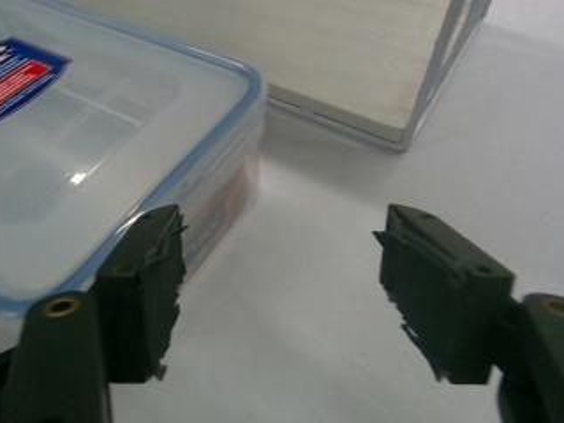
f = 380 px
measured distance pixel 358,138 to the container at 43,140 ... 160 millimeters.
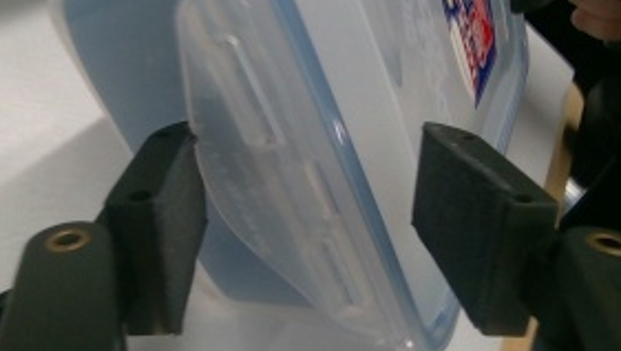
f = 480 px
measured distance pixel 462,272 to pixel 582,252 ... 26 millimeters.
